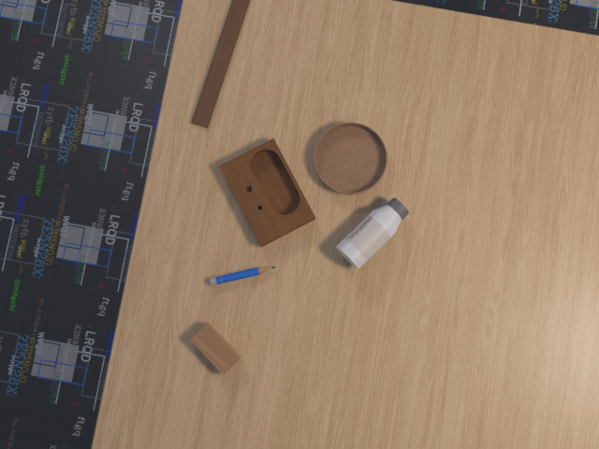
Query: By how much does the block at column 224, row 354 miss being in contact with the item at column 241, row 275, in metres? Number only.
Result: 0.049
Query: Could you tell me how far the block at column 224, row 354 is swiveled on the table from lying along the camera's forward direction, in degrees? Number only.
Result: 46
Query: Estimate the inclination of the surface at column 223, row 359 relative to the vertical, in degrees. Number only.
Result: 90
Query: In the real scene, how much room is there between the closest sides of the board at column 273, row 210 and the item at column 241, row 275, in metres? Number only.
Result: 0.027
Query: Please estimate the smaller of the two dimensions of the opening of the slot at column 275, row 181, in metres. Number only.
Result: 0.042
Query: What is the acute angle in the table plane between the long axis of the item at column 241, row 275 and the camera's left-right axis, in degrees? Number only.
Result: 13
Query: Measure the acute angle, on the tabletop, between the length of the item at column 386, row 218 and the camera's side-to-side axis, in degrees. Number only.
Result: 44
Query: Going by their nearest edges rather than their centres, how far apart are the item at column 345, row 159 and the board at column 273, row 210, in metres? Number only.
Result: 0.031
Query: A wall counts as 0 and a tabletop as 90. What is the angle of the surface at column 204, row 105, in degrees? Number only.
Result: 90
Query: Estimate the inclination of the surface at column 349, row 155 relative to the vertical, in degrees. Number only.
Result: 90
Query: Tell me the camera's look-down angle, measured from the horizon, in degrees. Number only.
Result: 83
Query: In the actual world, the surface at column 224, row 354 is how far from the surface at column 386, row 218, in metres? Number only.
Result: 0.277
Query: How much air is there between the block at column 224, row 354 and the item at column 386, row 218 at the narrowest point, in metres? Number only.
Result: 0.192
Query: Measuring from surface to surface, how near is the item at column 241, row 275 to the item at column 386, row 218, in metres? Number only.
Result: 0.084
